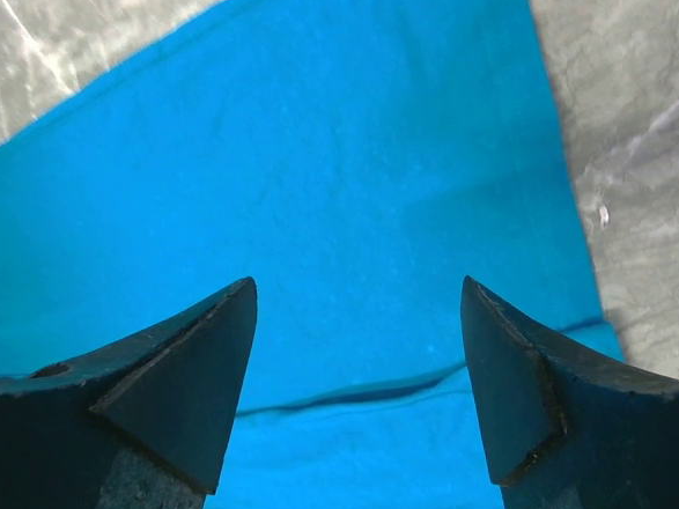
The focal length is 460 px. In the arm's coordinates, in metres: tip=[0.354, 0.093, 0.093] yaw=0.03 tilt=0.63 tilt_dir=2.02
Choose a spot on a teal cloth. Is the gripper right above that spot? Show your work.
Teal cloth: pixel (341, 138)
Going straight down, the gripper lands at: (410, 224)
Error right in the image ≈ -0.034 m
Error up in the image ≈ 0.041 m
Image right, in the arm's axes = (cos(yaw), sin(yaw)) = (cos(0.03), sin(0.03)) = (1.000, 0.030)
Image up, in the arm's axes = (-sin(yaw), cos(yaw)) = (-0.030, 1.000)
Move = error right * image right + error up * image up = -0.034 * (1.000, 0.030) + 0.041 * (-0.030, 1.000) = (-0.035, 0.040) m
New position = tip + move = (0.354, 0.093) + (-0.035, 0.040) = (0.319, 0.133) m
Distance to move = sqrt((-0.035)^2 + 0.040^2) = 0.053 m
Lined up (within 0.02 m)? 0.053 >= 0.02, so no
